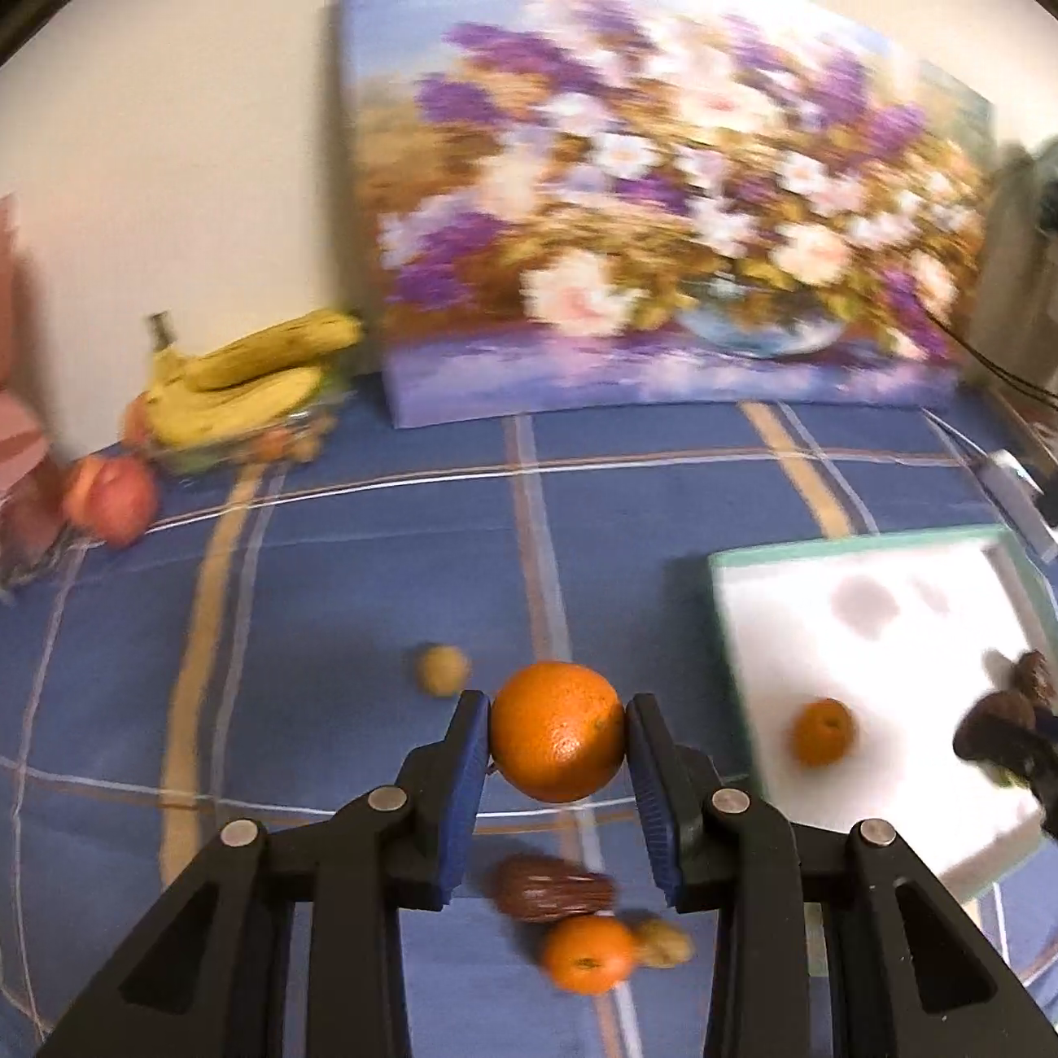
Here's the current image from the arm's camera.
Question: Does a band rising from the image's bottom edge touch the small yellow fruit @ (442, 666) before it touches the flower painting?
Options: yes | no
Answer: yes

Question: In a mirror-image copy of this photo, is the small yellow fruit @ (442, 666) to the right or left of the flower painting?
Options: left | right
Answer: right

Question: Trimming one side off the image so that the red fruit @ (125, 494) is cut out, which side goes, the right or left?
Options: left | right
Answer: left

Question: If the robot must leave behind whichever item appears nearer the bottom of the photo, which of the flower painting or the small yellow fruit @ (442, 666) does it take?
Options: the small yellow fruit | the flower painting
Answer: the flower painting

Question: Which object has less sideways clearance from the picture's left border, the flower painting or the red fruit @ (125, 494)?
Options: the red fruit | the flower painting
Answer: the red fruit

